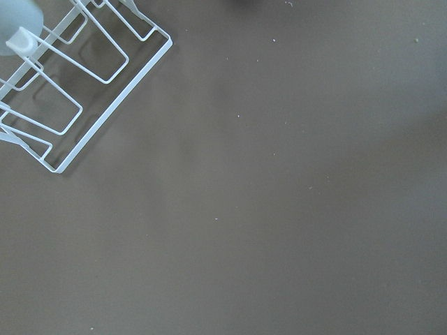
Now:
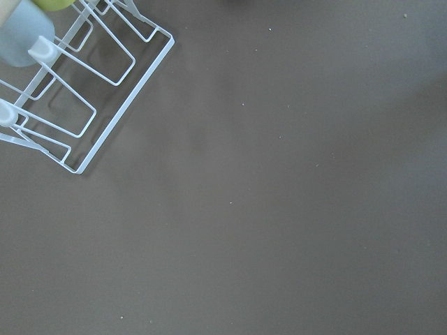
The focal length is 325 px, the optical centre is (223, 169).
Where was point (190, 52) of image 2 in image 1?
[188, 56]
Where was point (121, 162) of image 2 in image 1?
[104, 165]
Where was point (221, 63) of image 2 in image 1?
[220, 71]
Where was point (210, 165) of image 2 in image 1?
[198, 178]
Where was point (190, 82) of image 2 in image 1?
[185, 87]
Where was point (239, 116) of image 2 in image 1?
[233, 129]
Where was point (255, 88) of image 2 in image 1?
[252, 101]
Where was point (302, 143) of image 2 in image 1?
[296, 163]
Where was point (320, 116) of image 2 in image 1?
[318, 136]
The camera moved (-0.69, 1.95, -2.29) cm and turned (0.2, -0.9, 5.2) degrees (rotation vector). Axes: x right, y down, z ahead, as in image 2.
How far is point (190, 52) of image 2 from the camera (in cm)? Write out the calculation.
Same point in image 1: (188, 56)
Lens distortion: small
Corrected for the turn = (188, 56) rotated by (-0.2, 0.9, -5.2) degrees = (183, 61)
Disparity in y = 61 - 52 = 9 px, too small to triangulate
Depth ≈ 44.5 cm
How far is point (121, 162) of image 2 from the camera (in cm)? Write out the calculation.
Same point in image 1: (104, 165)
Lens distortion: small
Corrected for the turn = (104, 165) rotated by (-0.2, 0.9, -5.2) degrees = (110, 177)
Disparity in y = 177 - 162 = 15 px
Pixels from centre = 177 - 169 = 8 px
Depth = (focal length · move down - pixels from centre · move ahead) / disparity = (325 · 1.95 - 8 · (-2.29)) / 15 = (633.75 - (-18.32)) / 15 = 652.07 / 15 = 43.5 cm
